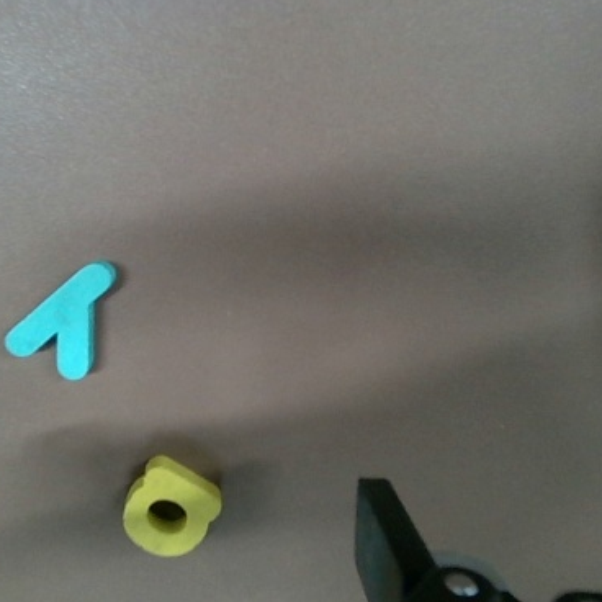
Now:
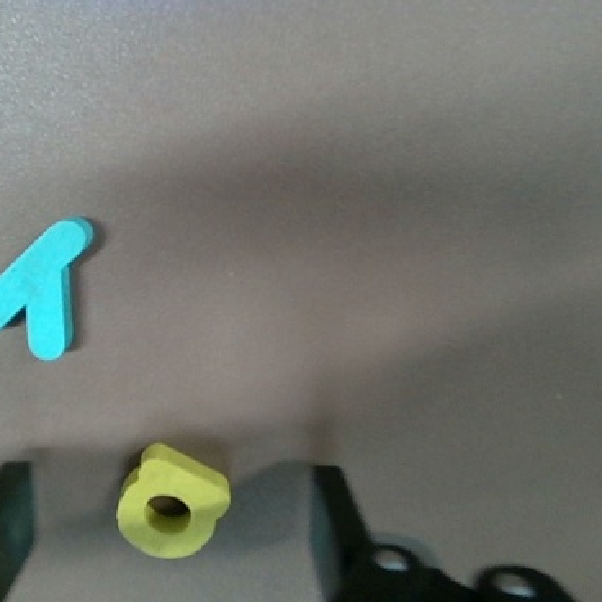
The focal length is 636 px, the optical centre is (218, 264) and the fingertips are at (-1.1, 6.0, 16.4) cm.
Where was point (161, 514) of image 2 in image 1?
[161, 516]
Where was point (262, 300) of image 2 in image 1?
[255, 335]
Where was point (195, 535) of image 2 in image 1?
[190, 536]
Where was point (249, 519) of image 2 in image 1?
[236, 523]
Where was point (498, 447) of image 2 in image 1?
[451, 467]
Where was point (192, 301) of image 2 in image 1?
[196, 334]
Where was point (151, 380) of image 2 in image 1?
[158, 400]
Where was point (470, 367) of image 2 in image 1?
[428, 397]
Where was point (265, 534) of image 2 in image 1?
[250, 537]
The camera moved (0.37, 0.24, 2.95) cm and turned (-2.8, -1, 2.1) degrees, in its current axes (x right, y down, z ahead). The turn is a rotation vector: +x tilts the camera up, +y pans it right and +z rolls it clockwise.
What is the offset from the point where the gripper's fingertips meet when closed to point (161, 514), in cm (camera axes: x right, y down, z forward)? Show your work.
Same point in image 1: (161, 516)
Lens distortion: small
With the camera's turn undone = (161, 516) rotated by (2.8, 1, -2.1) degrees = (182, 482)
Parallax in y = 482 − 514 = -32 px
Pixels from centre = 482 − 264 = 218 px
Depth = (focal length × move down − pixels from centre × move ahead) ÷ parallax = (636 × 0.24 − 218 × 2.95) ÷ (-32) = (152.64 − 643.1) ÷ (-32) = -490.46 ÷ (-32) = 15.3 cm
Right of the camera = (x − centre x) × depth ÷ focal length = (161 − 218) × 15.3 ÷ 636 = -1.4 cm
Down from the camera = (y − centre y) × depth ÷ focal length = (514 − 264) × 15.3 ÷ 636 = 6.0 cm
Offset = (right, down, depth) − fingertips = (-1.4, 6.0, 15.3) − (-1.1, 6.0, 16.4) = (-0.3, 0.0, -1.1) cm
Between the fingers? yes
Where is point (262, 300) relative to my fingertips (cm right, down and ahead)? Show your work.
Same point in image 1: (255, 335)
Lens distortion: small
With the camera's turn undone = (255, 335) rotated by (2.8, 1, -2.1) degrees = (268, 302)
Parallax in x = 268 − 262 = 6 px, too small to triangulate
Depth ≈ 15.0 cm
Right of the camera = (x − centre x) × depth ÷ focal length = (262 − 218) × 15.0 ÷ 636 = 1.0 cm
Down from the camera = (y − centre y) × depth ÷ focal length = (300 − 264) × 15.0 ÷ 636 = 0.8 cm
Offset = (right, down, depth) − fingertips = (1.0, 0.8, 15.0) − (-1.1, 6.0, 16.4) = (2.1, -5.2, -1.4) cm
Between the fingers? no
